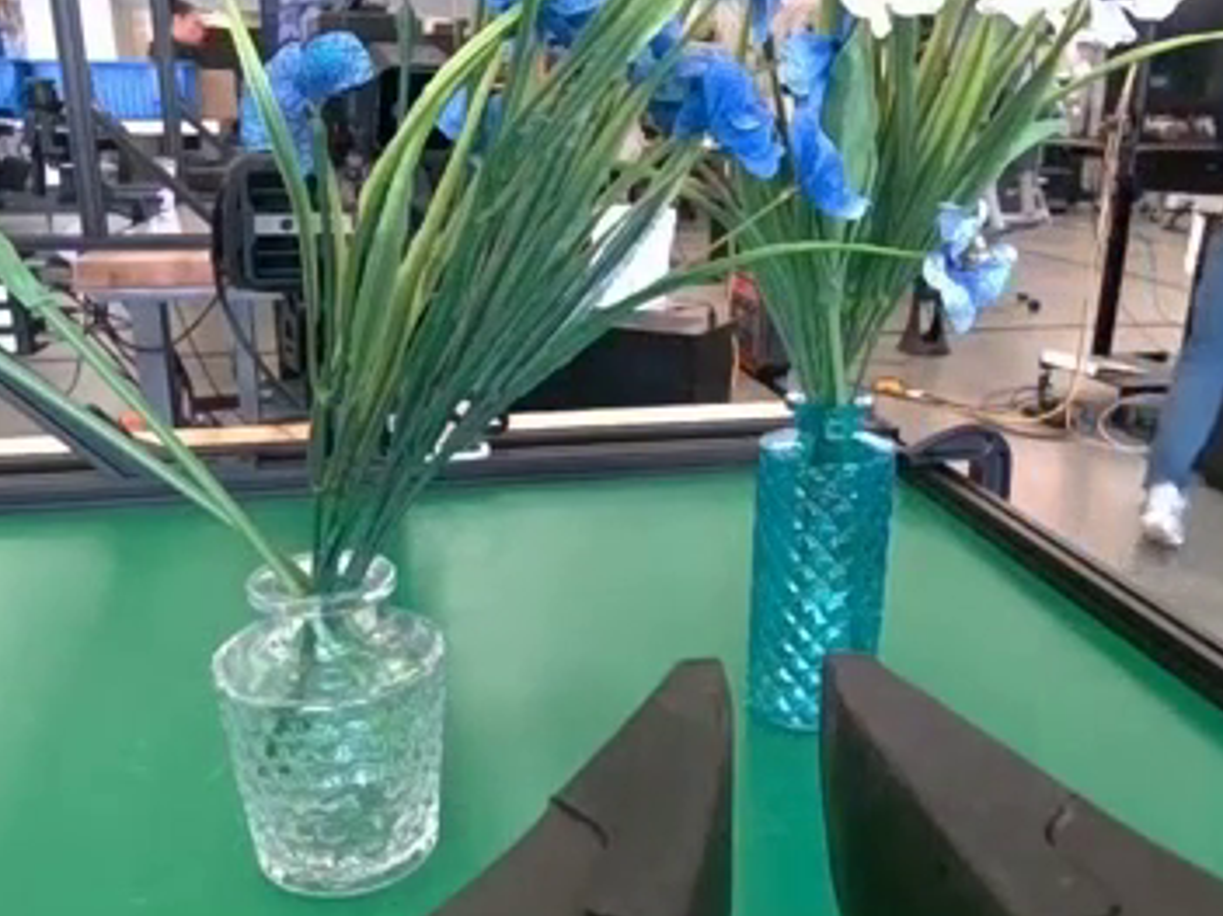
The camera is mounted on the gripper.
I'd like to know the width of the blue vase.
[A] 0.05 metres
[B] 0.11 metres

[A] 0.05 metres

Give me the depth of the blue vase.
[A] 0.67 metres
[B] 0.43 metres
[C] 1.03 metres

[B] 0.43 metres

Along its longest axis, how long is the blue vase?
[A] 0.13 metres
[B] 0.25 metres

[A] 0.13 metres

